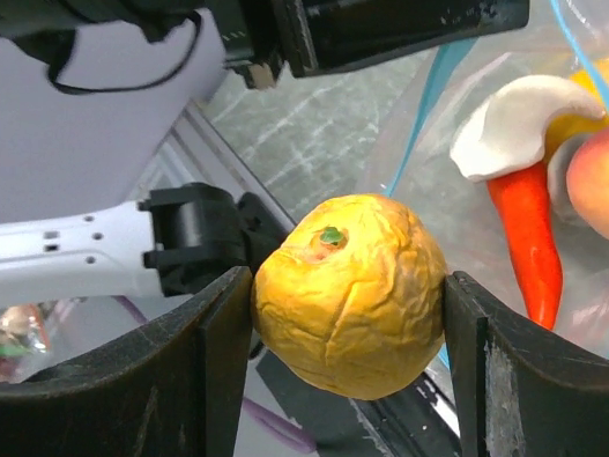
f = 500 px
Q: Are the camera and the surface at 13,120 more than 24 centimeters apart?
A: Yes.
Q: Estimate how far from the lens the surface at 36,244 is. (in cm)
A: 37.5 centimeters.
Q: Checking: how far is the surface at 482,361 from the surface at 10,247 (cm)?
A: 36.5 centimeters.
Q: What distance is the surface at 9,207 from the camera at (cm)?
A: 63.9 centimeters.
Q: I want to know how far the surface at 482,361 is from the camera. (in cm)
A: 9.1 centimeters.
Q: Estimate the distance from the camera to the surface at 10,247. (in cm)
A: 37.1 centimeters.
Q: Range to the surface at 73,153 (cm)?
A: 64.3 centimeters.
